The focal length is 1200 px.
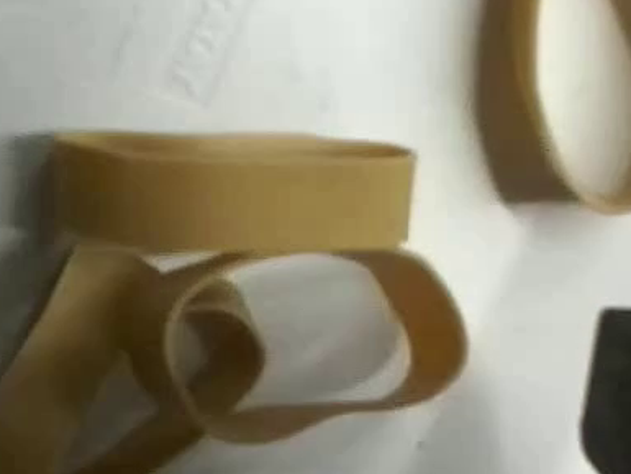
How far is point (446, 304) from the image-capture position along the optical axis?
0.19 metres

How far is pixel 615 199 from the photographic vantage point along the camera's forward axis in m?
0.20

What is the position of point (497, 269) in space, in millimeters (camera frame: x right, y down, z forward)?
(28, 5, 200)

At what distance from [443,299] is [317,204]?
1.05 inches

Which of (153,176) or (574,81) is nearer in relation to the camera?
(153,176)

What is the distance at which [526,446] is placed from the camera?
0.682ft

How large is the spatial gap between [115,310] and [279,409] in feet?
0.12

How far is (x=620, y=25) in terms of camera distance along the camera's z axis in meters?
0.19

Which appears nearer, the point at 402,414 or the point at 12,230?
the point at 12,230

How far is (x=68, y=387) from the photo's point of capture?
16.4cm

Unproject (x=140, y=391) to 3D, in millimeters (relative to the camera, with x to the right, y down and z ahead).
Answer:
(-26, 23, 175)

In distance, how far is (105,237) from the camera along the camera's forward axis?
0.16 metres

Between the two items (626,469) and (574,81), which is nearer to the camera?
(626,469)

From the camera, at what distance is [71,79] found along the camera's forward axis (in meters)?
0.18

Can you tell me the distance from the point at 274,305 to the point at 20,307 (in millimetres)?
40

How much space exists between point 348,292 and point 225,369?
0.094 feet

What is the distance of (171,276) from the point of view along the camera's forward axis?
0.552 ft
